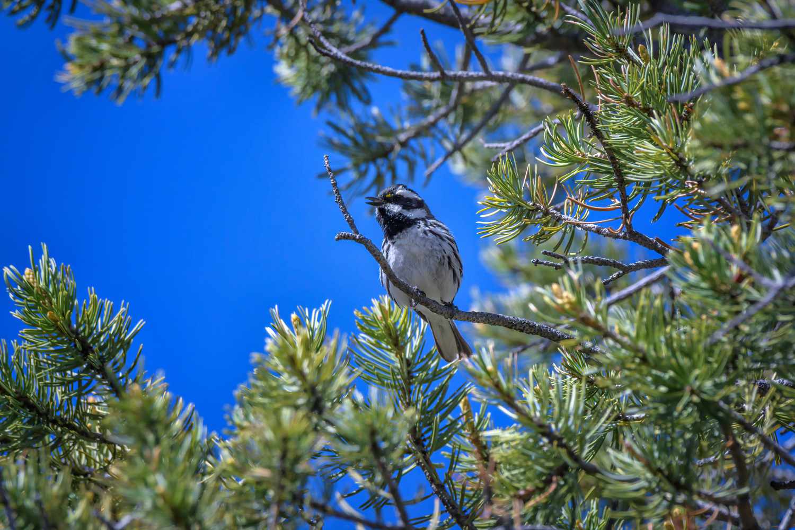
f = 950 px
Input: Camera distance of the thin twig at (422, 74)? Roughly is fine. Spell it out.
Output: five hundred fifty-eight millimetres
